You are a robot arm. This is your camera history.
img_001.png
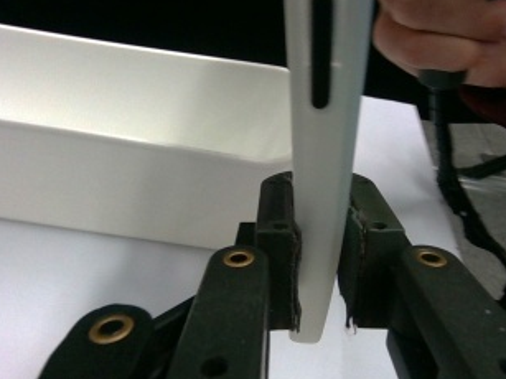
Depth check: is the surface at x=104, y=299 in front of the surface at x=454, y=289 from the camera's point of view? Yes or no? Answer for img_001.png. no
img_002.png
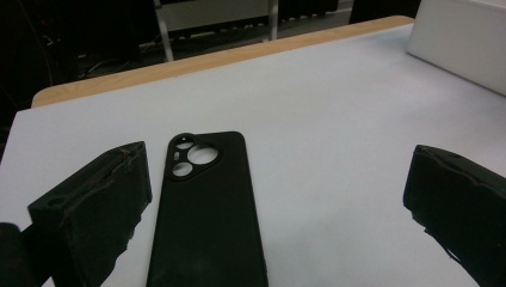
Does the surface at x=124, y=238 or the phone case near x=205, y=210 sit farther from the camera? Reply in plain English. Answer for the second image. The phone case near x=205, y=210 is more distant.
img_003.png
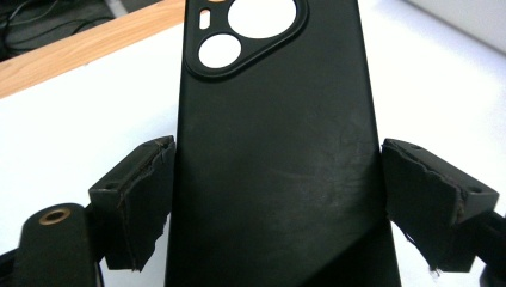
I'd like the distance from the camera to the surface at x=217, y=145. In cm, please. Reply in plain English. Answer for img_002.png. It's about 25.9 cm away.
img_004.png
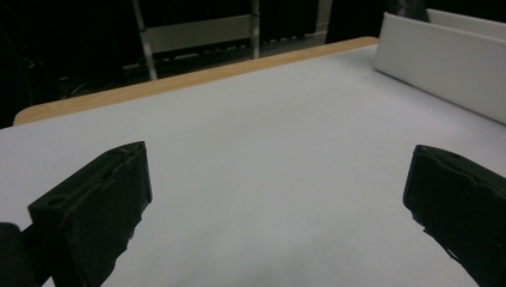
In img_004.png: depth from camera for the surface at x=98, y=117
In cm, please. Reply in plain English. The depth is 34.5 cm.
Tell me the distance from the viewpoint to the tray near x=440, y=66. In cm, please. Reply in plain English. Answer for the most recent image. Maybe 37.2 cm.
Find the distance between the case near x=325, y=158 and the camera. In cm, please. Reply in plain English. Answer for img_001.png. I'd say 7.0 cm.
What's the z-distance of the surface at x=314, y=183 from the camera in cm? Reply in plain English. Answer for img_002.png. 23.5 cm, roughly.
